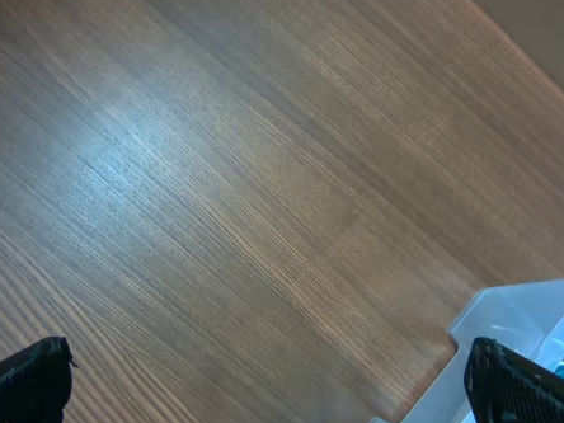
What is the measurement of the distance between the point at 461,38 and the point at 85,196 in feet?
1.356

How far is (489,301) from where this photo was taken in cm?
39.2

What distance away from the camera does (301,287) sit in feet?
1.201

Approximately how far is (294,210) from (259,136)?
0.075 m

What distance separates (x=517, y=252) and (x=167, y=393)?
0.357 m

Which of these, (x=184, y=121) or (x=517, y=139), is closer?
(x=184, y=121)

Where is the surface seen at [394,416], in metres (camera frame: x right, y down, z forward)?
(0.099, 0.180, 0.364)

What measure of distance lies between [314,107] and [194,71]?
117mm

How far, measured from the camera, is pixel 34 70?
349mm

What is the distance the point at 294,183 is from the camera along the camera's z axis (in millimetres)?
381

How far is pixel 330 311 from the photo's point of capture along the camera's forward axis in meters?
0.368

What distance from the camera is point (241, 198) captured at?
36.8 centimetres

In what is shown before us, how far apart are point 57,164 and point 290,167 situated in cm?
20.0

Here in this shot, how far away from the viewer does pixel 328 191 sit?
0.387m

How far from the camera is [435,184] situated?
1.350 ft

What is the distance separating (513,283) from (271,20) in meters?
0.353

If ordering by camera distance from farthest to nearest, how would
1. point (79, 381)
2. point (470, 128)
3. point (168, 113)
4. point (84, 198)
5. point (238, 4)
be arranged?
point (470, 128) > point (238, 4) > point (168, 113) > point (84, 198) > point (79, 381)

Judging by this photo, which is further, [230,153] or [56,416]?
[230,153]

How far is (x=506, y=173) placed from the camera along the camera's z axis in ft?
1.415

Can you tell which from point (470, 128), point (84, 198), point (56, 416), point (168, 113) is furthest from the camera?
point (470, 128)

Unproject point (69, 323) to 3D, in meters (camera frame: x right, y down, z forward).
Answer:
(-0.169, 0.089, 0.322)

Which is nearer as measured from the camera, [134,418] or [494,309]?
[134,418]

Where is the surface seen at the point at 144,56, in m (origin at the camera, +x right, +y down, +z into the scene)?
(-0.126, -0.141, 0.372)
